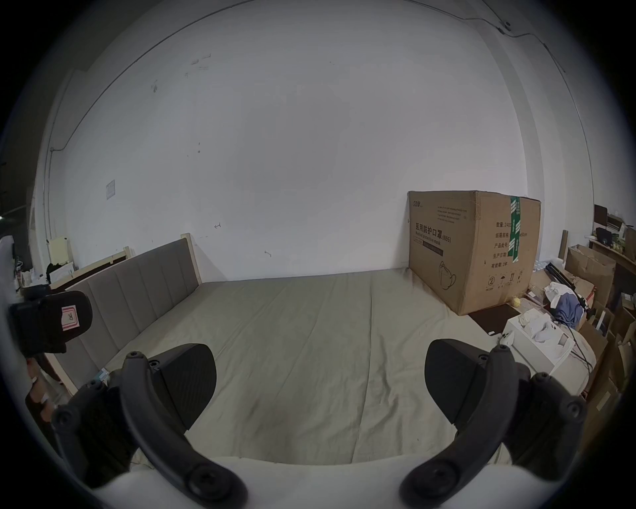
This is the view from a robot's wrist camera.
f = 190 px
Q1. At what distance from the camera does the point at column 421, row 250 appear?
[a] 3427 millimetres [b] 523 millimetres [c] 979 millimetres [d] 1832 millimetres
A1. [c]

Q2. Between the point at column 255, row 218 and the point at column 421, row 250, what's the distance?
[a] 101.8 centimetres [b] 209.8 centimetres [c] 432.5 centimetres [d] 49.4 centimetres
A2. [a]

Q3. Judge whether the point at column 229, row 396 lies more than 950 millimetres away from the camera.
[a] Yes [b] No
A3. [b]

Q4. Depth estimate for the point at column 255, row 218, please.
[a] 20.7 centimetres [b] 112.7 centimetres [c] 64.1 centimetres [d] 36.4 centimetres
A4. [b]

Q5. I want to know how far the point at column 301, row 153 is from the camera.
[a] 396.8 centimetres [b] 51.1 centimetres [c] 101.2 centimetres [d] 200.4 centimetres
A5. [c]

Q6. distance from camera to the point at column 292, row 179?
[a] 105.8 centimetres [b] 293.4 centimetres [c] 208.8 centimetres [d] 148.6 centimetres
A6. [a]

